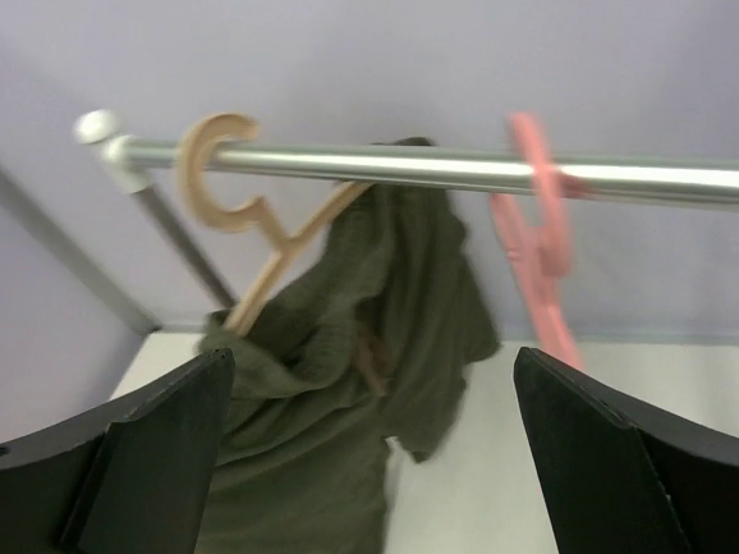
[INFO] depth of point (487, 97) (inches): 20.1
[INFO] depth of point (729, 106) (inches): 17.9
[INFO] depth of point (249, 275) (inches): 34.1
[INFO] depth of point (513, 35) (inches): 18.1
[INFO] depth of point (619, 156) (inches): 8.4
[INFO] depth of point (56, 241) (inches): 35.1
